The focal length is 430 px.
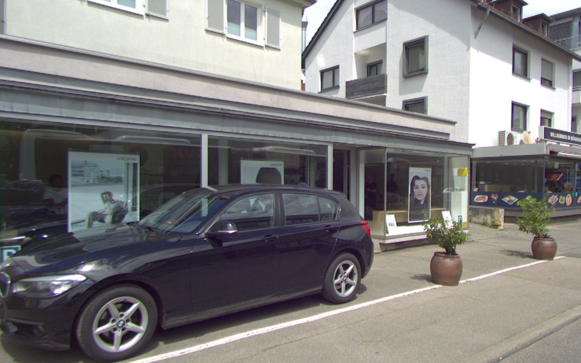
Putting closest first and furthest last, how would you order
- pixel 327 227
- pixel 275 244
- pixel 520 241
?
pixel 275 244 < pixel 327 227 < pixel 520 241

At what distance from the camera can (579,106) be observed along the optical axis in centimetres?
2871

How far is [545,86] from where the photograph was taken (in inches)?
878

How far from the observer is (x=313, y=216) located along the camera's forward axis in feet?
17.9

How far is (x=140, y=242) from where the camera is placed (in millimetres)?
3689

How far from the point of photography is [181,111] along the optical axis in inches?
243

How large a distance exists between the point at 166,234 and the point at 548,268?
6.80 metres

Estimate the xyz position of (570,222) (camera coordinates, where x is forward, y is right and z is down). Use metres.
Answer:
(16.84, 11.40, 1.61)

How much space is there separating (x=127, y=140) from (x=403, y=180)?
787cm

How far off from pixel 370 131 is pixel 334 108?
3.13 ft

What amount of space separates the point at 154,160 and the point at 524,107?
63.1 ft

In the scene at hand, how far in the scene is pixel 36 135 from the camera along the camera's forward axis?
10.7 meters

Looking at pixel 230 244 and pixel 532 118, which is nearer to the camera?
pixel 230 244

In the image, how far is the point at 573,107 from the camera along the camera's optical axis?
24.5 meters

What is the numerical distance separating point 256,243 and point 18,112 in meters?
3.17

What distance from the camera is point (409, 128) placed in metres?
10.5

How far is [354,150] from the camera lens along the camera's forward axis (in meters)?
9.52

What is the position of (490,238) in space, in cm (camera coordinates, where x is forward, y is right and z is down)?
(1118, 537, 147)

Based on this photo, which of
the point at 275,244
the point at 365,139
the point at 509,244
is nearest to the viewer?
the point at 275,244

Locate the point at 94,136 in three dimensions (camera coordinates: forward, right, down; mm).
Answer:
(11458, -5137, -1132)

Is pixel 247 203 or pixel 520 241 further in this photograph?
pixel 520 241

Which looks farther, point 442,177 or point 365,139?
point 442,177

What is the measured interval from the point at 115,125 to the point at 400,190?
9.35 metres
